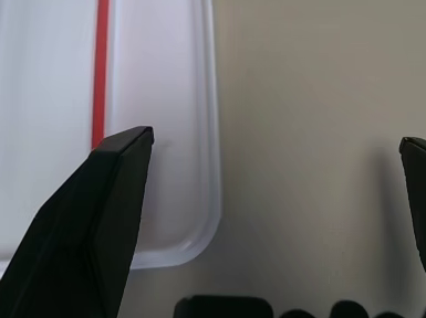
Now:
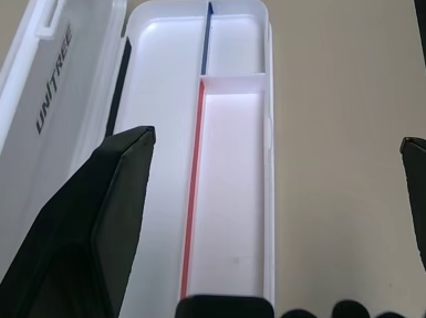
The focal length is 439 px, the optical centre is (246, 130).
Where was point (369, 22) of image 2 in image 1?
out of view
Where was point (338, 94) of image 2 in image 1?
out of view
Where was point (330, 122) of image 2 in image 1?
out of view
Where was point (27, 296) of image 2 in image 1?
on the gripper
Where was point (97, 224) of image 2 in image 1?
on the gripper
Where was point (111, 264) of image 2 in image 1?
on the gripper
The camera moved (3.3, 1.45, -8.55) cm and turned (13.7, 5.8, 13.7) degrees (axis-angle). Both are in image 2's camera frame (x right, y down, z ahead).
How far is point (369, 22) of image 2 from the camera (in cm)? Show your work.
Same point in image 1: out of view, so can't triangulate
Estimated depth: about 26.9 cm
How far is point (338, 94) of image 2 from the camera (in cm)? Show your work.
Same point in image 1: out of view, so can't triangulate
Estimated depth: about 24.3 cm
